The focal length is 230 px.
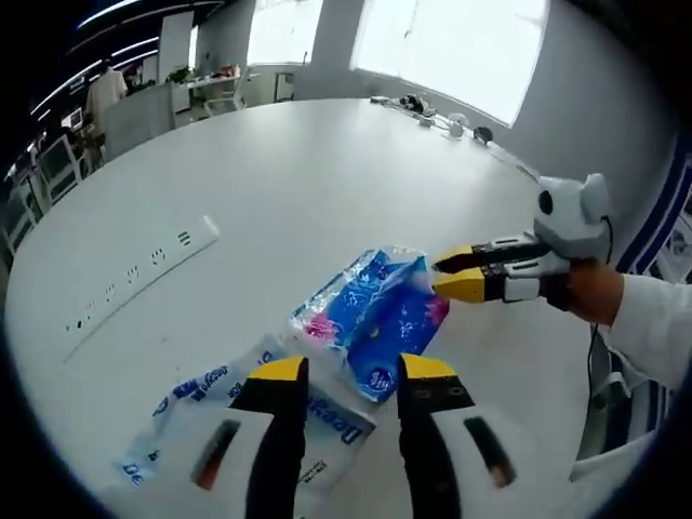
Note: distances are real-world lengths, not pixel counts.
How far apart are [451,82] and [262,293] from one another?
2.207 meters

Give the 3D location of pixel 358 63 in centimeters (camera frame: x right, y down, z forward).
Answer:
(5.3, -209.4, 179.3)

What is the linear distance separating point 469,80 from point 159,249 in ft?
7.338

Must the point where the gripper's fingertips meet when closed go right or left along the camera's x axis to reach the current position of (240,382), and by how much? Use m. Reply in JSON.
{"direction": "left", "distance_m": 0.080}

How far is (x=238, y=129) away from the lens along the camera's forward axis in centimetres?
47.8

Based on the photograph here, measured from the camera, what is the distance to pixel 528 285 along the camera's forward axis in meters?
0.154

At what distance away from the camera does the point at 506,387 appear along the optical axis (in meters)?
0.171

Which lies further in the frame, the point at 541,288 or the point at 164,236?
the point at 164,236

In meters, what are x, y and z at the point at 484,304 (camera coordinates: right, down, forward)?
(0.160, 0.057, 0.242)

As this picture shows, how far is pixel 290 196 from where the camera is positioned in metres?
0.307

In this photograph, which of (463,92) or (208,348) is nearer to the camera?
(208,348)

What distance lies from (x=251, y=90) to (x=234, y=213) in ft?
10.373

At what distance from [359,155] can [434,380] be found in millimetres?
451

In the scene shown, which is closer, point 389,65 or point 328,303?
point 328,303

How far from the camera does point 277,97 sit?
229.7 centimetres

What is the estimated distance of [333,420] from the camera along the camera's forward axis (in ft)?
0.399

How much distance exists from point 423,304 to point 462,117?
1.349 meters

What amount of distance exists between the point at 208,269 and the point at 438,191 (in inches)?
15.73

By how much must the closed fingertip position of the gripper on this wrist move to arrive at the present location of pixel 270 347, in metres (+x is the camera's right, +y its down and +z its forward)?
(-0.056, 0.013, 0.022)

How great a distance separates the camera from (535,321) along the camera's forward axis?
237mm

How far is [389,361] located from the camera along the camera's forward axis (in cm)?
17.4

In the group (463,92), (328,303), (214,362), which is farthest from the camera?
(463,92)

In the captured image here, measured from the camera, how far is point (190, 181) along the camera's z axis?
298 mm

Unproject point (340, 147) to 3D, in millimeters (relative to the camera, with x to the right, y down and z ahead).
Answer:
(-29, -241, 458)

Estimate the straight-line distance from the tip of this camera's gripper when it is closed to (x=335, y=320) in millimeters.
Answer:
69

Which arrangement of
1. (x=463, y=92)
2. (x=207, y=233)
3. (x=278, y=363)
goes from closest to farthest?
(x=278, y=363) < (x=207, y=233) < (x=463, y=92)

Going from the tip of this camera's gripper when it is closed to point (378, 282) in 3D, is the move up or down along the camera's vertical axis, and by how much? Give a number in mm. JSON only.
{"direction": "up", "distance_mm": 26}
